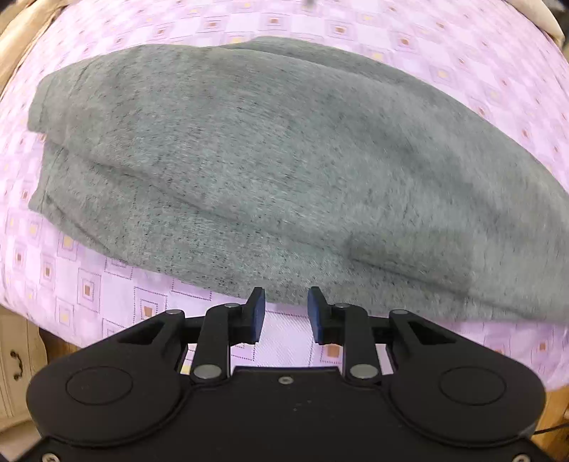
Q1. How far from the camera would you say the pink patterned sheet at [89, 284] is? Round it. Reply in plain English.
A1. It's roughly 20 cm from the lens.

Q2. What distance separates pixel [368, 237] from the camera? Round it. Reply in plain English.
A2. Somewhere near 18 cm.

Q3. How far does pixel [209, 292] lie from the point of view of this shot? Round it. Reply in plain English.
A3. Depth: 20 cm.

